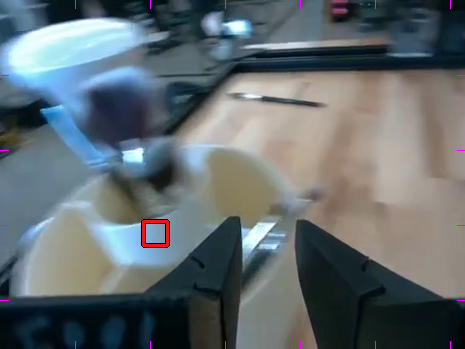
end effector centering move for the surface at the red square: left 5.1 cm, down 1.8 cm
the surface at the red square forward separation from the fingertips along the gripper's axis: 3.0 cm
